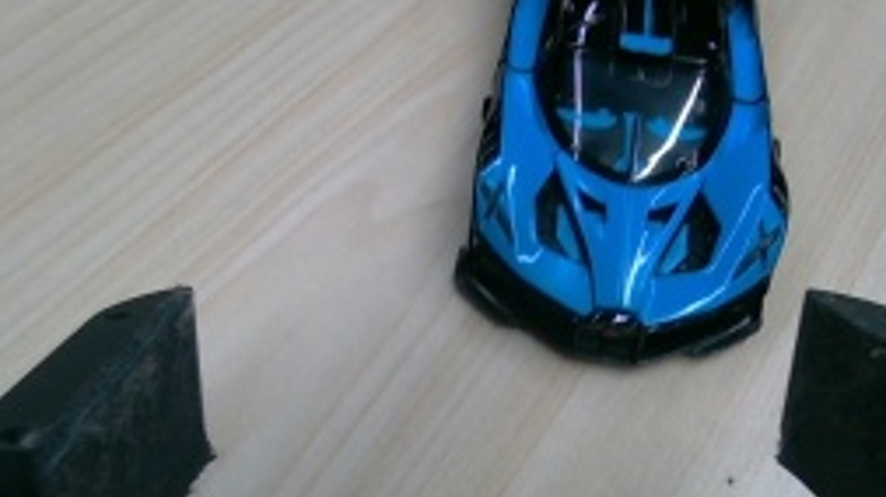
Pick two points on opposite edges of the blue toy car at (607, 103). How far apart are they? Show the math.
True size ~ 6.2 cm
Endpoints: (495, 84), (767, 131)
Apparent size = sqrt((767 - 495)**2 + (131 - 84)**2) = 276 px
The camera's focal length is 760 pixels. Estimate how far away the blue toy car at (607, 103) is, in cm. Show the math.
Distance = focal length * true size / apparent size = 760 * 6.2 / 276 = 17.1 cm
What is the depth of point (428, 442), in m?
0.153
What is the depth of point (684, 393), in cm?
16.1
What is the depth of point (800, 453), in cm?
9.1
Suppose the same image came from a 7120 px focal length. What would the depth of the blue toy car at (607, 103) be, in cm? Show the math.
Distance = focal length * true size / apparent size = 7120 * 6.2 / 276 = 159.9 cm
